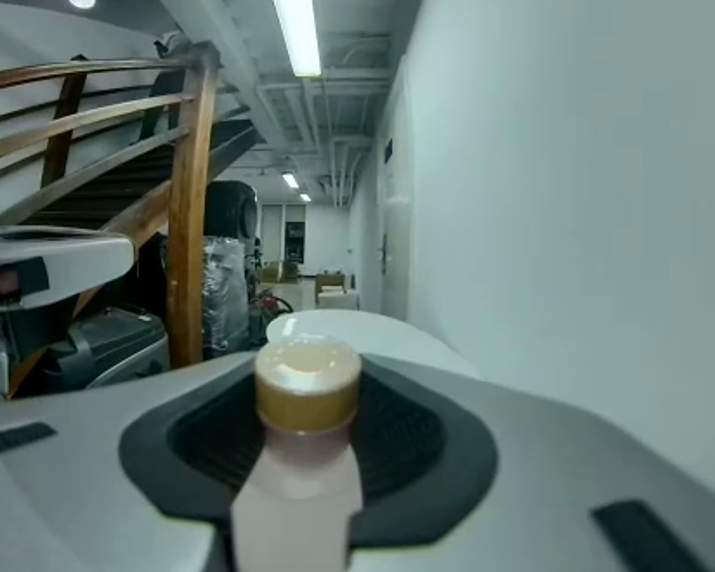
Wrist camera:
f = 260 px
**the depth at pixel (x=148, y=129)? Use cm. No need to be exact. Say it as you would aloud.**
One hundred eleven centimetres.

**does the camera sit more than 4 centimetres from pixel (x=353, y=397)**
Yes.

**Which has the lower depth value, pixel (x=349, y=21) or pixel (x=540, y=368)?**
Pixel (x=540, y=368).

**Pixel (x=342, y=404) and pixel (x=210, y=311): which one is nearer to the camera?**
Pixel (x=342, y=404).

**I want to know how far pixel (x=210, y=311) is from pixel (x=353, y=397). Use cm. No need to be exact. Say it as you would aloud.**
One hundred forty-two centimetres.

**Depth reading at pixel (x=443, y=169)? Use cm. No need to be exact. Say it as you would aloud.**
Seventy-seven centimetres.

